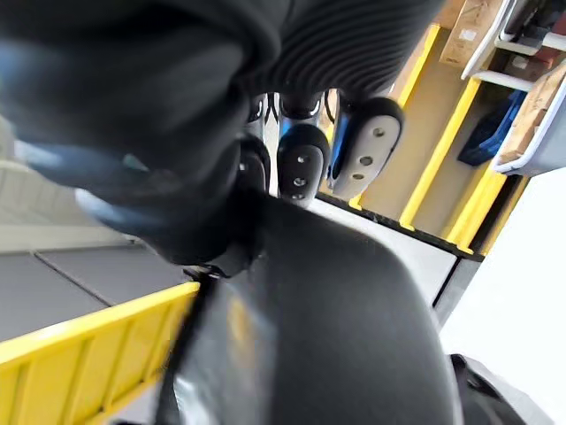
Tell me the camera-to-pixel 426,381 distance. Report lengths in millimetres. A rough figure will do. 63 mm
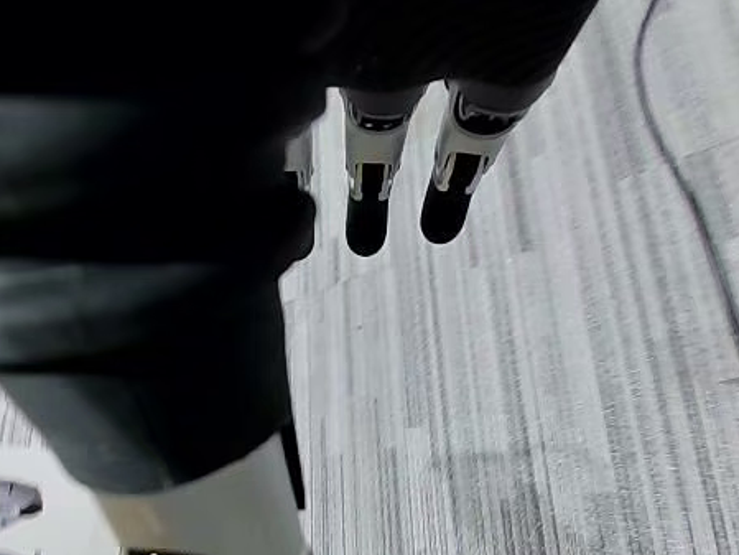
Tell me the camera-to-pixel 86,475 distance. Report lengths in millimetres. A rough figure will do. 58 mm
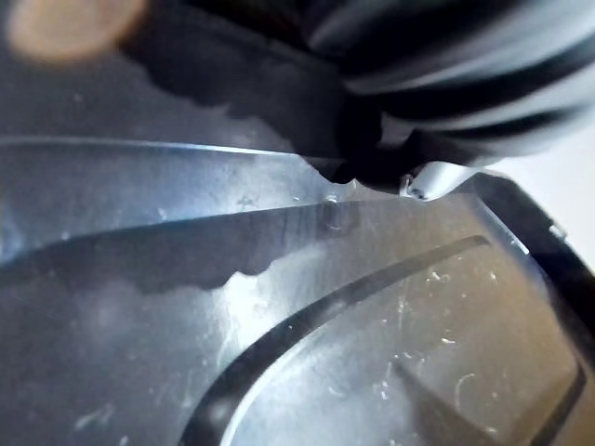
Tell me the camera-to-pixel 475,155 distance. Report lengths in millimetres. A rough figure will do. 63 mm
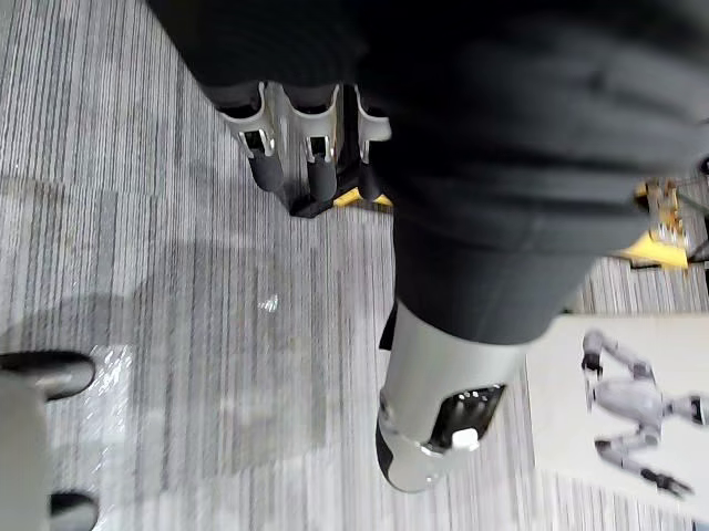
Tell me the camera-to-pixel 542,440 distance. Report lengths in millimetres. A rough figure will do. 1007 mm
